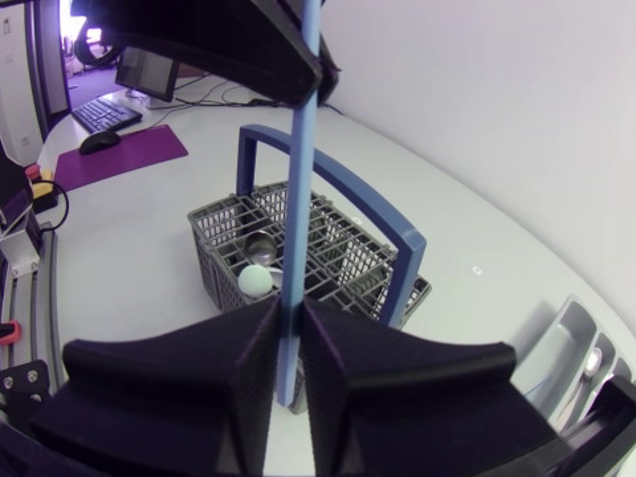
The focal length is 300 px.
[INFO] the point at 521,45 depth (from camera) (centimetres): 44
[INFO] the point at 109,252 depth estimate (centimetres): 39
[INFO] larger camera distance the point at 327,77 or the point at 467,325: point at 467,325
[INFO] closest to lens, the point at 391,96 or the point at 138,422: point at 138,422
[INFO] est. distance the point at 327,77 to the point at 467,325 (centimetres): 42
